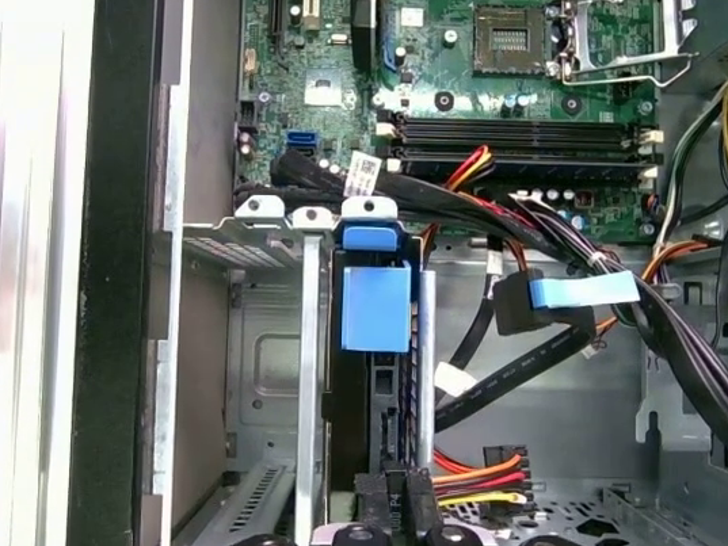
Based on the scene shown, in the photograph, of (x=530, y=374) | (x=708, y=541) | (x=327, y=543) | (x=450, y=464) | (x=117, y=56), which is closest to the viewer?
(x=327, y=543)

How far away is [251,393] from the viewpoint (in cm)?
31.1

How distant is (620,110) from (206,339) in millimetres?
265

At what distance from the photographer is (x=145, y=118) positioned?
0.154m

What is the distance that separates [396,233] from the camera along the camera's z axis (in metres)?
0.168

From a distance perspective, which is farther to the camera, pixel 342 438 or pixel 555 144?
pixel 555 144

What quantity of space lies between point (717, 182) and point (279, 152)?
0.843ft

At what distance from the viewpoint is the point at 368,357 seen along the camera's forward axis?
170 mm

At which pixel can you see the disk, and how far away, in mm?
(374,313), 167 mm

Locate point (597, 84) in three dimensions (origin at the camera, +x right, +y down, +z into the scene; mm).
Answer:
(136, -110, 315)

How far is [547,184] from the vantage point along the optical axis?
304mm

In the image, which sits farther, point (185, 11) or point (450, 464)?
point (450, 464)

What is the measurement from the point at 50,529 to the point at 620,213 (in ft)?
1.251

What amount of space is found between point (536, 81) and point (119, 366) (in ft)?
0.902

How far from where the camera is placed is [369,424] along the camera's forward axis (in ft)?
0.552

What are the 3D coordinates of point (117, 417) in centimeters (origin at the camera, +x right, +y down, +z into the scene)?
(-6.8, 4.0, 14.6)

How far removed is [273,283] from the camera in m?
0.316

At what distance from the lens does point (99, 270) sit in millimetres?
149
